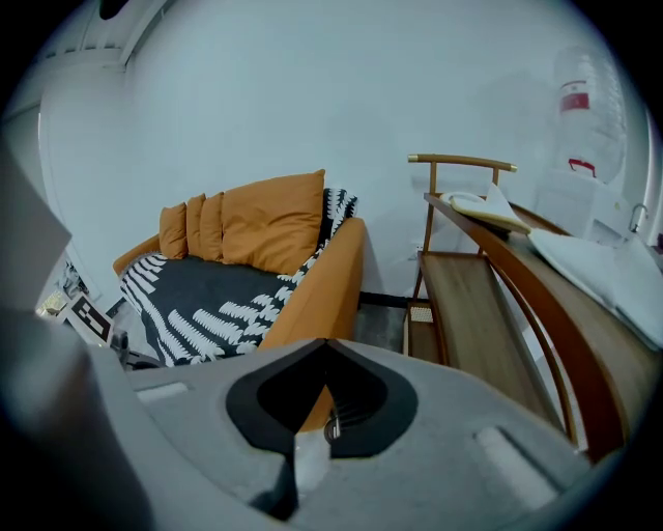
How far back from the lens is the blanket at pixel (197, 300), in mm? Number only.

470

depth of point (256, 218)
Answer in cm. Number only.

55.2

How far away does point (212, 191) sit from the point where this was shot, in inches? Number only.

29.1

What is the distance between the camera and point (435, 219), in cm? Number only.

55.3

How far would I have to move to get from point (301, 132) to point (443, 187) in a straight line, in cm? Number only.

58.1

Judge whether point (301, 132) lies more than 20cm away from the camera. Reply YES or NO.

YES.

